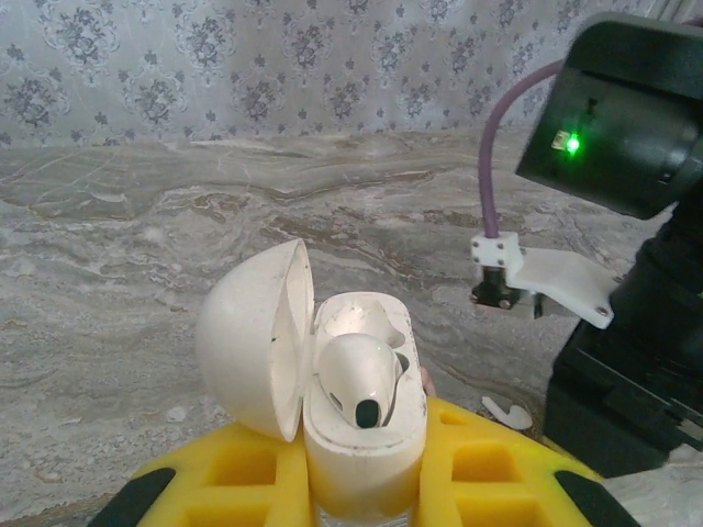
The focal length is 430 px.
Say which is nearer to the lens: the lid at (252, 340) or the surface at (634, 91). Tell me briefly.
The lid at (252, 340), by the look of it.
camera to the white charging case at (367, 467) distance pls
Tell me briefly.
I'd say 2.4in.
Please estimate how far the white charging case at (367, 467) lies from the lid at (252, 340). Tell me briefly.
~1.0in
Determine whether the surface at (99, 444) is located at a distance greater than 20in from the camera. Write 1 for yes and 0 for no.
0
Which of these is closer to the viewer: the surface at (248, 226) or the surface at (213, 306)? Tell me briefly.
The surface at (213, 306) is closer.
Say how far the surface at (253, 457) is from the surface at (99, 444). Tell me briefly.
I get 8.2in.
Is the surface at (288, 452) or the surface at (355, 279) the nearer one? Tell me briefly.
The surface at (288, 452) is closest.
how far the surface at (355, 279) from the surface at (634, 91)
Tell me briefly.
~9.4in
